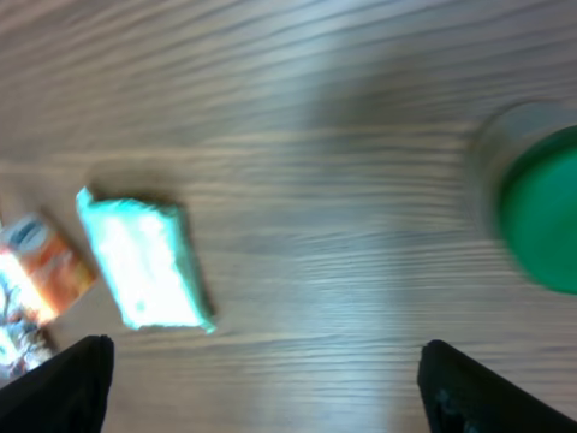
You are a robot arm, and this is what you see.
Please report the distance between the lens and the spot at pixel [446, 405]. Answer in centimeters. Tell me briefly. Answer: The range from the camera to the spot at pixel [446, 405] is 8.3cm.
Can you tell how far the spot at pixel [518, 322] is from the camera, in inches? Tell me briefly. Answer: From where the picture was taken, the spot at pixel [518, 322] is about 10.6in away.
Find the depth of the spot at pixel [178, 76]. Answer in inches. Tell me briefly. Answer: The spot at pixel [178, 76] has a depth from the camera of 9.5in.
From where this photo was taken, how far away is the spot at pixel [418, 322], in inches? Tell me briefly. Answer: From where the picture was taken, the spot at pixel [418, 322] is about 11.3in away.
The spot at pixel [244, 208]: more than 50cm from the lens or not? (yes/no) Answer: no
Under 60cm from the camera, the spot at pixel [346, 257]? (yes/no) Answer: yes
